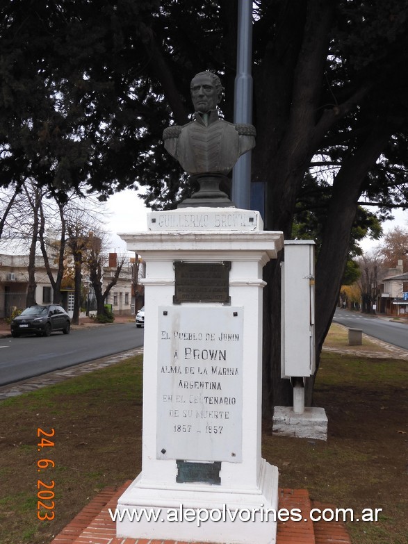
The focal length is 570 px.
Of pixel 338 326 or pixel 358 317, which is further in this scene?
pixel 358 317

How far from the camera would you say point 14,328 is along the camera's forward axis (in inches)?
1056

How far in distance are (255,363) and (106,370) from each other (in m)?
10.7

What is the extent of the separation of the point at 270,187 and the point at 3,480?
5.23m

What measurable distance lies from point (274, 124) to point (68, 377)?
25.5 ft

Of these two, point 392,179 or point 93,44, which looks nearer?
point 93,44

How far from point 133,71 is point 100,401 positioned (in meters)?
5.58

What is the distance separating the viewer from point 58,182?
7438 millimetres

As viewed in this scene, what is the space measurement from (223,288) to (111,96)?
15.9 feet

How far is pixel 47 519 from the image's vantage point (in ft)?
15.0

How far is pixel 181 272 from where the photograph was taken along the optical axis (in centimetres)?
422

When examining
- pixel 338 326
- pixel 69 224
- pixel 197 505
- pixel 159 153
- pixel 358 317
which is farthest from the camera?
pixel 358 317

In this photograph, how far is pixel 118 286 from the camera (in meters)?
66.3

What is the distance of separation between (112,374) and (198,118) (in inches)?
388

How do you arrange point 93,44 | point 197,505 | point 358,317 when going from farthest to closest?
point 358,317 > point 93,44 > point 197,505

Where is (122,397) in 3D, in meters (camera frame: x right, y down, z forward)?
(-1.46, 2.24, 10.23)

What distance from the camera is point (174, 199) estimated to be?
13141 millimetres

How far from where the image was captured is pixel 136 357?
1788cm

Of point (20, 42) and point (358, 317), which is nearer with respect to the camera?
point (20, 42)

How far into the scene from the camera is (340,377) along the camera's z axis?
13281 millimetres

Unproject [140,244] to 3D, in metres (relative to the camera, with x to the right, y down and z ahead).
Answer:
(-0.47, -0.20, 4.17)

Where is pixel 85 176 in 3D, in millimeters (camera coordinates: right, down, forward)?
(-2237, -1792, 10750)

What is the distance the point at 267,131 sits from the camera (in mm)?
8641
